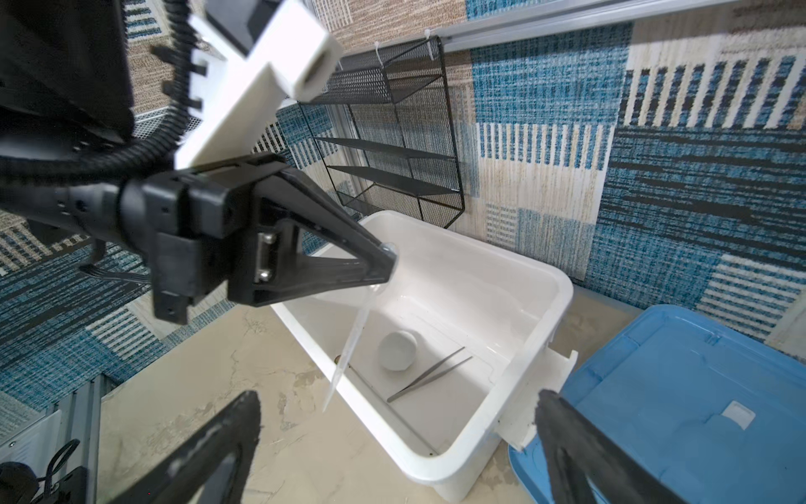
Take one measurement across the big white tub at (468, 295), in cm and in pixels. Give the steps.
Actual span ≈ 24.3 cm
Edges: (405, 473), (484, 243)
Span in the image = √((484 - 405)² + (473 - 243)²) = 243 px
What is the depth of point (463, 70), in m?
0.482
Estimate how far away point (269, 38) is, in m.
0.115
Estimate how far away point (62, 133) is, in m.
0.133
